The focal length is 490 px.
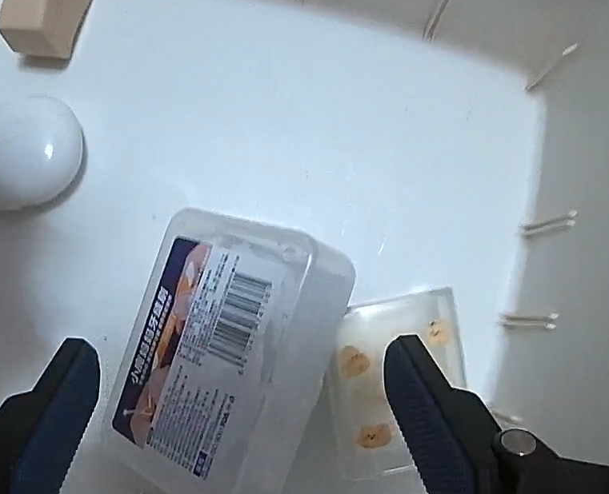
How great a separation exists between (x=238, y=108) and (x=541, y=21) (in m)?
0.129

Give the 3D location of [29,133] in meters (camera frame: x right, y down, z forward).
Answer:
(-0.106, -0.044, 0.167)

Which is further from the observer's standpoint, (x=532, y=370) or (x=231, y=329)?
(x=532, y=370)

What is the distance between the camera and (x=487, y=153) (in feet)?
0.633

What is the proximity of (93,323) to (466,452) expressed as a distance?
0.148 meters

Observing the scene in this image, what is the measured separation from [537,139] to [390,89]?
0.069 m

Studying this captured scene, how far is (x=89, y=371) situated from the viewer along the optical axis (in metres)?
0.102

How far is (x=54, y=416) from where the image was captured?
0.267ft

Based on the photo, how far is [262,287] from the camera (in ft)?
0.440

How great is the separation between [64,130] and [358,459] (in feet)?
0.526

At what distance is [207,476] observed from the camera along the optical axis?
127 mm

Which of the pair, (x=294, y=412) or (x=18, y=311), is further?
(x=18, y=311)

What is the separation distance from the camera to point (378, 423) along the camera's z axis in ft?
0.497

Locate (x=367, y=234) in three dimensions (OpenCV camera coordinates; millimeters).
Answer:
(24, -5, 187)

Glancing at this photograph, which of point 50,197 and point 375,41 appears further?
point 375,41

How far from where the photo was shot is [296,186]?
188 millimetres

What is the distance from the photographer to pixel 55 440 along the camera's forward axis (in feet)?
0.264

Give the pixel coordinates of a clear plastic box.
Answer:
[229,363]
